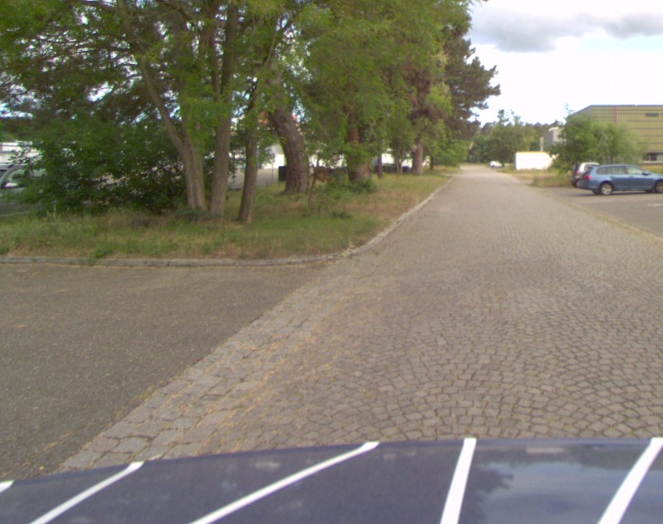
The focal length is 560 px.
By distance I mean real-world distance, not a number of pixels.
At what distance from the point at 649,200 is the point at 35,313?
2106cm

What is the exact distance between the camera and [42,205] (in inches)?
493

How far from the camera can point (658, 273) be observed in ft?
25.7

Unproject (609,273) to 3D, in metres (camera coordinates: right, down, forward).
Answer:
(4.18, 0.25, 7.82)

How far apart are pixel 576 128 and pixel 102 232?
3059 centimetres

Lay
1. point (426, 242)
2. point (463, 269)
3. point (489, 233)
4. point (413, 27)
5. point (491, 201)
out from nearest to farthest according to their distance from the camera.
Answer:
point (413, 27) → point (463, 269) → point (426, 242) → point (489, 233) → point (491, 201)

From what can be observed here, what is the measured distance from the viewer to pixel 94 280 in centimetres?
933

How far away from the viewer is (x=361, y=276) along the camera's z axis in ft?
29.2

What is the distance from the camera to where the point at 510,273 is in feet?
26.5

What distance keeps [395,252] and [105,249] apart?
4783 millimetres

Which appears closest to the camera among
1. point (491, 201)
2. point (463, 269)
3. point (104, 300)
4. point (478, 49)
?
point (104, 300)

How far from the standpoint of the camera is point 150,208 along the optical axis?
43.5 ft

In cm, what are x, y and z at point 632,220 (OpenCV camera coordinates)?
(903, -107, 1520)

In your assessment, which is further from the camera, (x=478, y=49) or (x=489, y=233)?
(x=478, y=49)

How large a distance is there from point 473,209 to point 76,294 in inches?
542

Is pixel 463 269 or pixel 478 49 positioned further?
pixel 478 49

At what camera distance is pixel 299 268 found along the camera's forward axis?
9.25 meters

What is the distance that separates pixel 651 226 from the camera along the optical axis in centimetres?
1366

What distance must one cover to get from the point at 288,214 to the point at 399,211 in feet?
10.7

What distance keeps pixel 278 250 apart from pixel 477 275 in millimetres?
3540

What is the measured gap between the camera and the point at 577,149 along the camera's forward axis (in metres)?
33.9

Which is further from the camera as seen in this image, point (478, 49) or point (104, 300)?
point (478, 49)

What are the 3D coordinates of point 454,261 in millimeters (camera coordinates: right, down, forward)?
(2119, 21, 9330)
